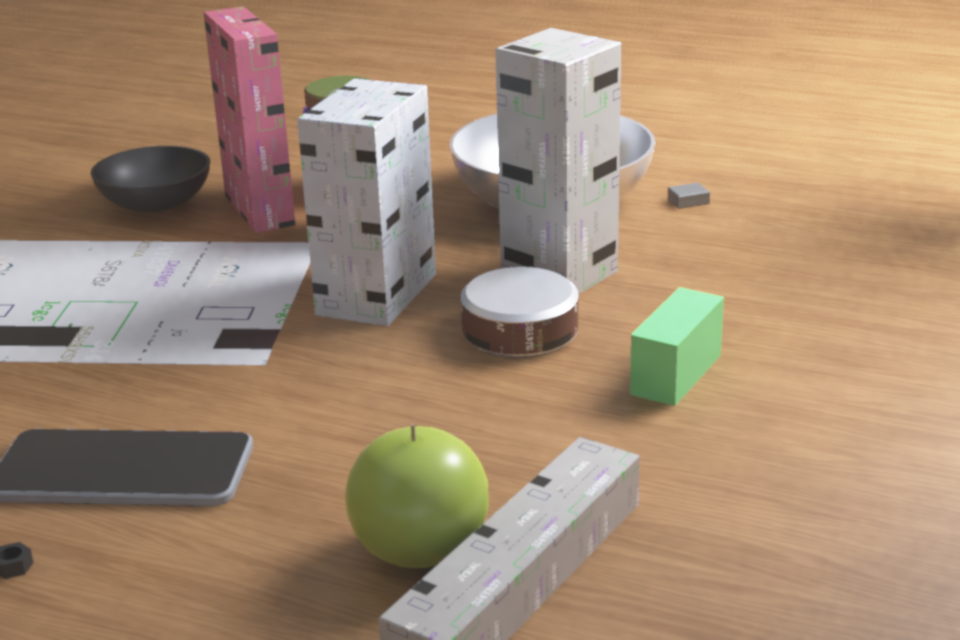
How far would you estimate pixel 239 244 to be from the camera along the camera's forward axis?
1.217m

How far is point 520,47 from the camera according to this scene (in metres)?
1.058

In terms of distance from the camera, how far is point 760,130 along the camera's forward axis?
1.424 meters

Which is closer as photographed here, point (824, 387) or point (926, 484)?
point (926, 484)

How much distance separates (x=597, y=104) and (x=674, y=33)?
704 millimetres

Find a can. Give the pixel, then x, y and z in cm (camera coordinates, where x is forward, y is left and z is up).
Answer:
[519, 312], at (101.4, -2.8, 0.5)

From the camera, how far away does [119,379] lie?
3.341 feet

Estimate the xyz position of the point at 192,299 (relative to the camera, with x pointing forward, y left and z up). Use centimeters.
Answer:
(112.7, 22.4, 1.6)

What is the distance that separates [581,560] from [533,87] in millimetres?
384

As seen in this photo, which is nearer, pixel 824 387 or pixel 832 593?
pixel 832 593

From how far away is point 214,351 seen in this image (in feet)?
3.446

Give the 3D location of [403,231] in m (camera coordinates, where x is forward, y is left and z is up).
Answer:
(1.079, 0.057, 0.066)

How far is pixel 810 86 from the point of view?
1537 millimetres

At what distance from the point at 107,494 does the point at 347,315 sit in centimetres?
26.7

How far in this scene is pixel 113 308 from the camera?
111.7 centimetres

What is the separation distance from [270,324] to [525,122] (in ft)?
0.795

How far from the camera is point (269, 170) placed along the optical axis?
1.218 m

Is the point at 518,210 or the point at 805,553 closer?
the point at 805,553
